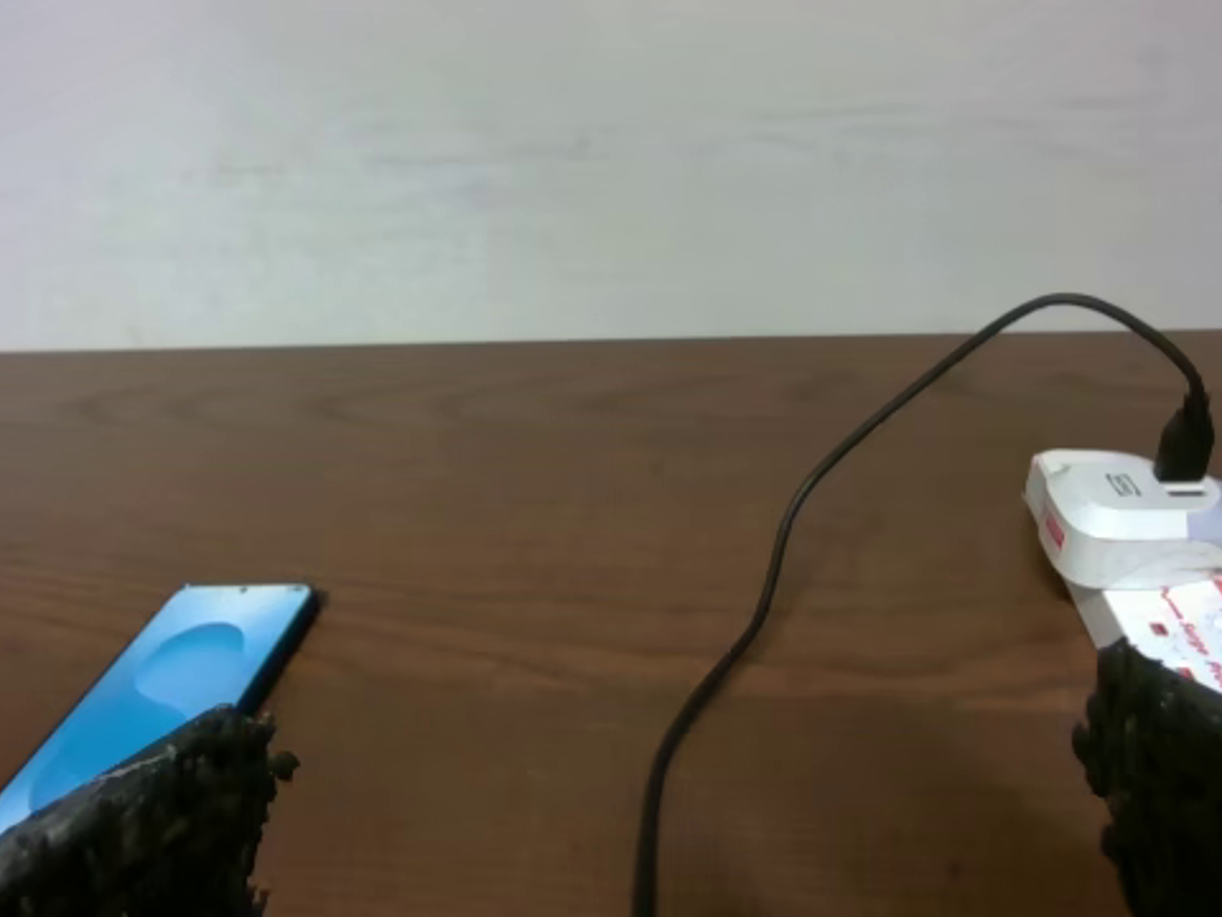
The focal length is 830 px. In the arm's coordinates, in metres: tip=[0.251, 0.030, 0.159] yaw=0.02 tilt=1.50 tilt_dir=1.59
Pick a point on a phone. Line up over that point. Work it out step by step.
Phone: at (204, 658)
Spot straight below the gripper: below the picture
Error right in the picture ~ -0.194 m
Error up in the picture ~ 0.196 m
Picture right, in the arm's axes = (cos(yaw), sin(yaw)) = (cos(0.02), sin(0.02)) = (1.000, 0.020)
Picture up, in the arm's axes = (-sin(yaw), cos(yaw)) = (-0.020, 1.000)
Move = error right * picture right + error up * picture up = -0.194 * (1.000, 0.020) + 0.196 * (-0.020, 1.000) = (-0.198, 0.192) m
Target = tip + move = (0.251, 0.030) + (-0.198, 0.192) = (0.053, 0.222) m
Distance to move = sqrt((-0.198)**2 + 0.192**2) = 0.276 m
Lined up before moving (within 0.02 m)? 0.276 >= 0.02, so no
